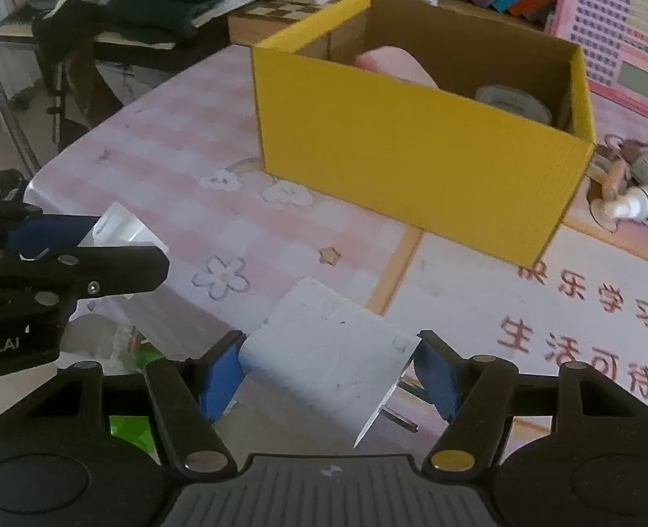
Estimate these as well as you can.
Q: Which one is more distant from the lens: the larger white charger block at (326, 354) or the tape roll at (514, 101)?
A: the tape roll
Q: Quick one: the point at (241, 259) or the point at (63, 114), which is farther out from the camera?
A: the point at (63, 114)
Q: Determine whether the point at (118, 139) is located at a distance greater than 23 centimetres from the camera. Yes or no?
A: yes
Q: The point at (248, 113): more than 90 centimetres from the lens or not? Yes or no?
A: no
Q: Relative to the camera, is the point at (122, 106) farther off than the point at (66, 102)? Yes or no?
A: no
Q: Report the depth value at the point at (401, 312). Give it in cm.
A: 27.6 centimetres
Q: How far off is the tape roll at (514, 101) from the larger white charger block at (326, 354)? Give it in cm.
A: 39.6 centimetres
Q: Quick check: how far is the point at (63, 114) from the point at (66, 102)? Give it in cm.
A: 4.2 centimetres
